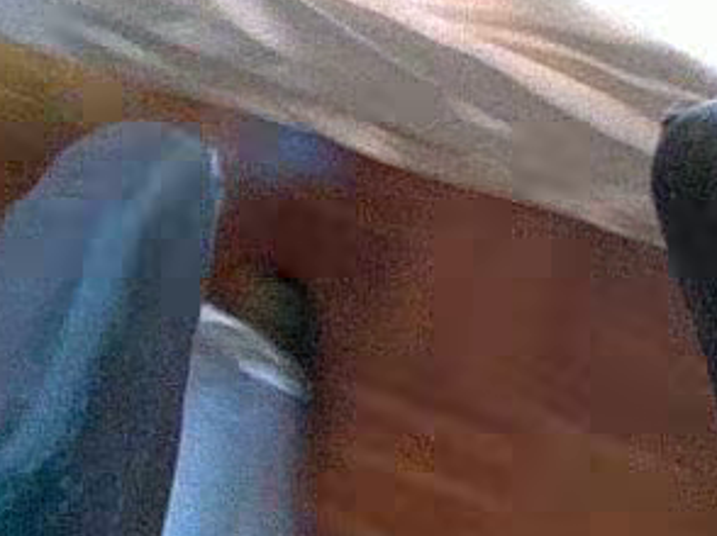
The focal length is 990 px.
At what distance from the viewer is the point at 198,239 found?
94 millimetres

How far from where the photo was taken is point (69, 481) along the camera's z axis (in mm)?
62

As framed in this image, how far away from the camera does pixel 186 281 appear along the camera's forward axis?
0.089m

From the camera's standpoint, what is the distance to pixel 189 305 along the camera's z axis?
9.0 cm

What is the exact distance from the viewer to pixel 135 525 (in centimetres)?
7.5

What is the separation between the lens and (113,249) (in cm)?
7.1

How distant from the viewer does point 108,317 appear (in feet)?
0.219

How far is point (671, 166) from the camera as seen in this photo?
9.7cm
